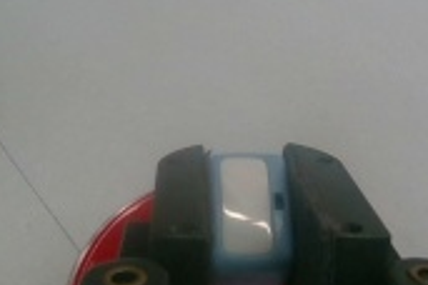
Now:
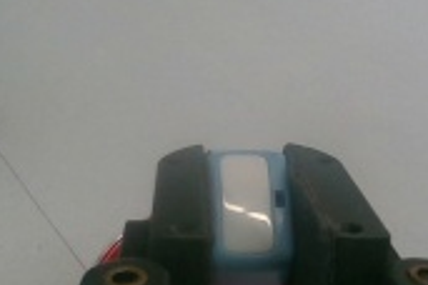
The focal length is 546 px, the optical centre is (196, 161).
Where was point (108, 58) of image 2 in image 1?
[104, 22]
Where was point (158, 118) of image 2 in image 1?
[158, 87]
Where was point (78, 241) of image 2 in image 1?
[71, 219]
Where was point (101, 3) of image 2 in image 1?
out of view
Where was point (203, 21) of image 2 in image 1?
out of view
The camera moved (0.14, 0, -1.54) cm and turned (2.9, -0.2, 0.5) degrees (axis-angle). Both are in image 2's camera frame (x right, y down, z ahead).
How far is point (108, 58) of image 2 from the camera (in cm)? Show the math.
Match in image 1: (104, 22)
Lens distortion: small
Corrected for the turn = (104, 22) rotated by (-2.9, 0.2, -0.5) degrees = (106, 52)
Parallax in y = 52 - 58 = -6 px, too small to triangulate
Estimated depth ≈ 24.9 cm
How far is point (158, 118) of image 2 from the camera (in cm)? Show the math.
Match in image 1: (158, 87)
Lens distortion: small
Corrected for the turn = (158, 87) rotated by (-2.9, 0.2, -0.5) degrees = (160, 115)
Parallax in y = 115 - 118 = -3 px, too small to triangulate
Estimated depth ≈ 22.3 cm
